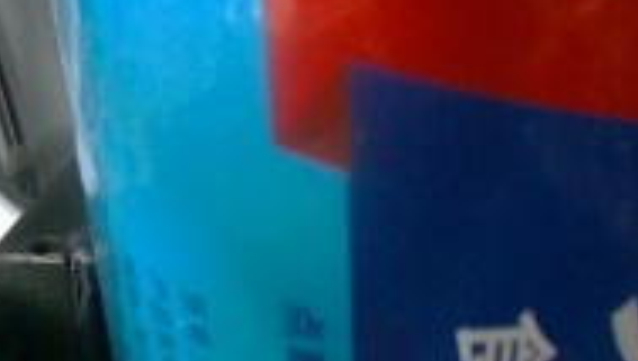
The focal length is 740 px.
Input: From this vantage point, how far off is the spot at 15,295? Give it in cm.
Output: The camera is separated from the spot at 15,295 by 7.4 cm.
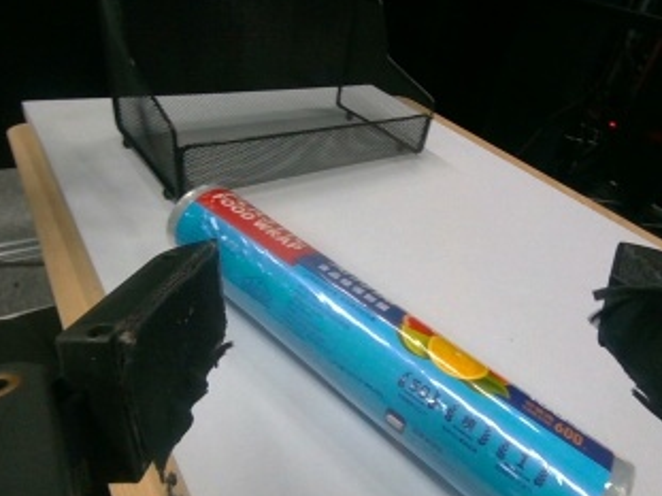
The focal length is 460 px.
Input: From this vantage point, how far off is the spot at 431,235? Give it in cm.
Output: The camera is separated from the spot at 431,235 by 43.3 cm.
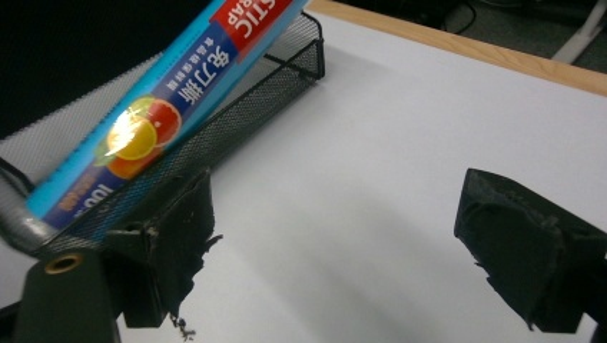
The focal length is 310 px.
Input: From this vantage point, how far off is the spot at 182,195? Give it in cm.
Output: The camera is separated from the spot at 182,195 by 7.6 cm.
